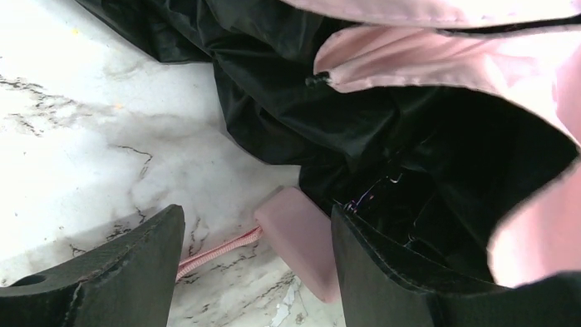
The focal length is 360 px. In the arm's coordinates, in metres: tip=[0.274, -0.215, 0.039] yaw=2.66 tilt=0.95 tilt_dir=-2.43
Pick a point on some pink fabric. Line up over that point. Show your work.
Pink fabric: at (553, 69)
Going straight down, the gripper lands at: (233, 206)
Gap right in the picture ≈ 0.034 m
Gap up in the picture ≈ 0.043 m
Picture right, in the arm's axes = (cos(yaw), sin(yaw)) = (cos(2.66), sin(2.66)) = (-0.886, 0.463)
Picture up, in the arm's axes = (-sin(yaw), cos(yaw)) = (-0.463, -0.886)
Move = gap right · picture right + gap up · picture up = 0.034 · (-0.886, 0.463) + 0.043 · (-0.463, -0.886) = (-0.050, -0.022) m
Target = tip + move = (0.274, -0.215) + (-0.050, -0.022) = (0.224, -0.237) m
Length of the move = √((-0.050)² + (-0.022)²) = 0.055 m
Lined up already (within 0.02 m)? 0.055 ≥ 0.02, so no
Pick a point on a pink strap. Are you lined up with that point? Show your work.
Pink strap: at (248, 238)
Going straight down, the gripper lands at: (233, 206)
Gap right in the picture ≈ 0.008 m
Gap up in the picture ≈ -0.016 m
Picture right, in the arm's axes = (cos(yaw), sin(yaw)) = (cos(2.66), sin(2.66)) = (-0.886, 0.463)
Picture up, in the arm's axes = (-sin(yaw), cos(yaw)) = (-0.463, -0.886)
Move = gap right · picture right + gap up · picture up = 0.008 · (-0.886, 0.463) + (-0.016) · (-0.463, -0.886) = (0.000, 0.018) m
Target = tip + move = (0.274, -0.215) + (0.000, 0.018) = (0.274, -0.197) m
Length of the move = √(0.000² + 0.018²) = 0.018 m
Lined up (within 0.02 m)? 0.018 < 0.02, so yes
